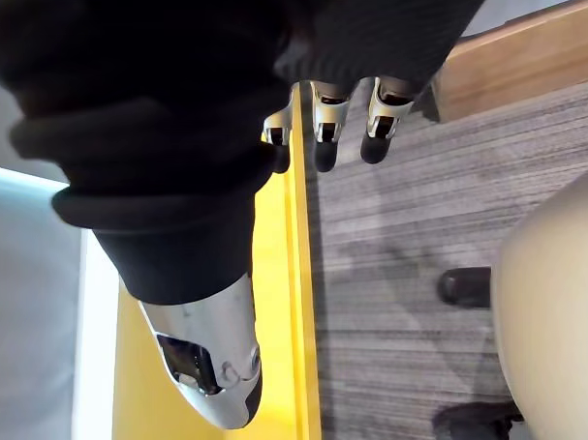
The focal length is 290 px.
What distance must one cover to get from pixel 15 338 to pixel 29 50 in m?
0.982

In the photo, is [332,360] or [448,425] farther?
[332,360]

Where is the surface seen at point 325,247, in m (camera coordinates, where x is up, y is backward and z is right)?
(-0.062, -0.670, 0.073)

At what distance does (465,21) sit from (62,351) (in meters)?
1.059

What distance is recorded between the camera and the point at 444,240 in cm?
57.4

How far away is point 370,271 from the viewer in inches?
24.36

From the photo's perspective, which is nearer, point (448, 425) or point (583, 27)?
point (583, 27)

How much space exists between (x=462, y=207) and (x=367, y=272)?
0.215 meters

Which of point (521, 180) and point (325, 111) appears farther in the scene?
point (521, 180)

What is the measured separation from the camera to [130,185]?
0.046 metres

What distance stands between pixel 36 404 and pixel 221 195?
1.044 m

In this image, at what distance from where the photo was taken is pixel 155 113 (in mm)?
42

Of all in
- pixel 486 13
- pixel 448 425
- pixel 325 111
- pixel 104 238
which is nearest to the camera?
pixel 104 238

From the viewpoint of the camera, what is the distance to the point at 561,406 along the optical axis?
0.116 meters

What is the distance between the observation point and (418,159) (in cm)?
62.3

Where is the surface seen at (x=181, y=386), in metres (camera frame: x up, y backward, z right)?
(-0.042, -0.071, -0.028)

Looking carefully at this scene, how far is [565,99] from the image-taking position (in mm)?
540

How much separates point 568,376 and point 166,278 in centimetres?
15.3

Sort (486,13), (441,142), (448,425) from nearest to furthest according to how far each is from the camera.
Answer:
(486,13) → (448,425) → (441,142)

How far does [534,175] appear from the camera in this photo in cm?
53.6

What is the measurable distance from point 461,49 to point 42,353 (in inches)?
44.23

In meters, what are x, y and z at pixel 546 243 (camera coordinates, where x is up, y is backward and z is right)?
(-0.011, -0.138, 0.114)

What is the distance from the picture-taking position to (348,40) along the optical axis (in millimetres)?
63
